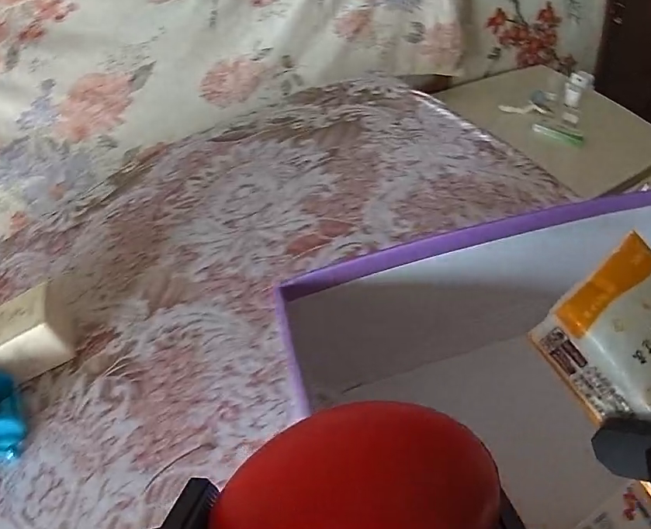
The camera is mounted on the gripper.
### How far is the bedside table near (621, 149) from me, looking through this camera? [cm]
84.3 cm

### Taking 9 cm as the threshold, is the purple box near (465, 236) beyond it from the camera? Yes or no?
yes

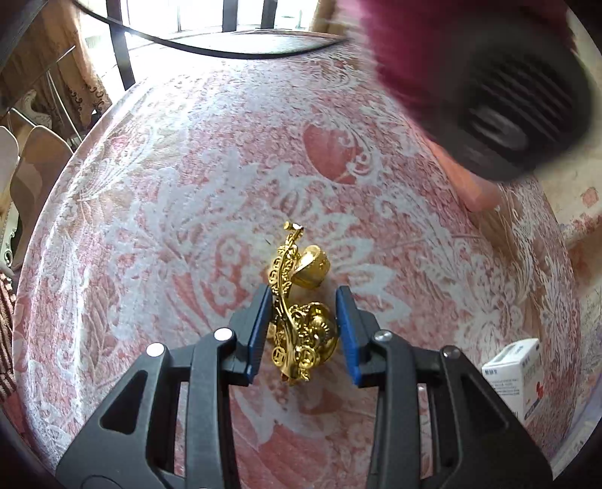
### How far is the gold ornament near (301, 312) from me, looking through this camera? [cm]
10.5 cm

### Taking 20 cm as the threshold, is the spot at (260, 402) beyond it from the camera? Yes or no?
no

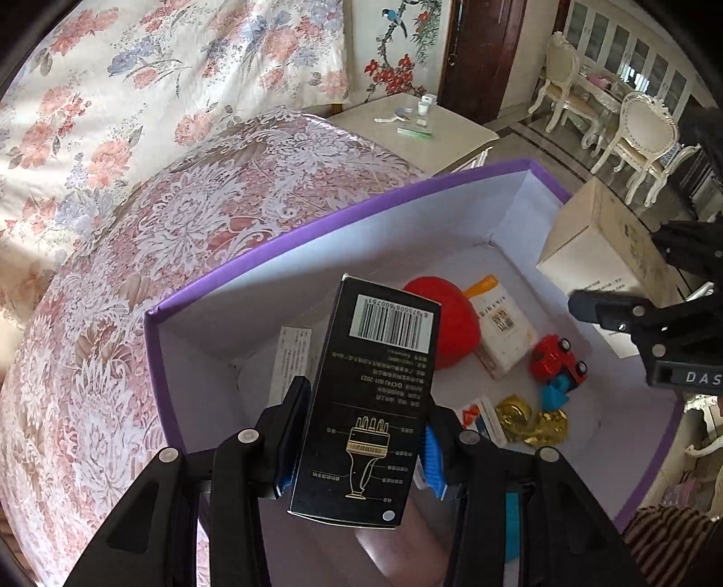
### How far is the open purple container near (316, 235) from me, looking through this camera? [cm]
14.1 cm

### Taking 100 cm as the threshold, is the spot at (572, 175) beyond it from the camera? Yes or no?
yes

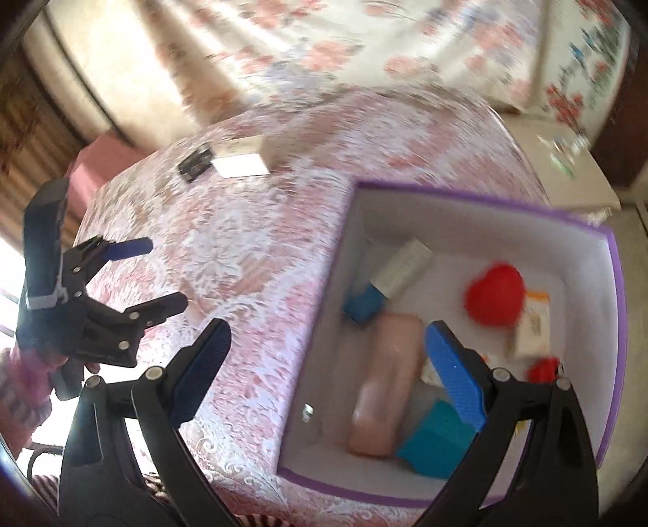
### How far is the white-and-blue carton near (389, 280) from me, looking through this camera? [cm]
24.4 cm

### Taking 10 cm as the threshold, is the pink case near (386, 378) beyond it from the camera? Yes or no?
yes

